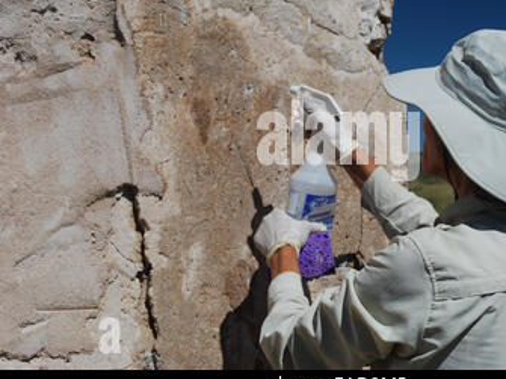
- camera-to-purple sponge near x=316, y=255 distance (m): 1.46
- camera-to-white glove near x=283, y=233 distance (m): 1.41
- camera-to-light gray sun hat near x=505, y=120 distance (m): 1.16
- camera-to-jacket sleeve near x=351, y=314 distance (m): 1.16
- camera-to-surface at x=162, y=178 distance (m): 1.44
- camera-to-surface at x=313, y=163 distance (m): 1.56
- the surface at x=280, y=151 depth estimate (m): 1.60
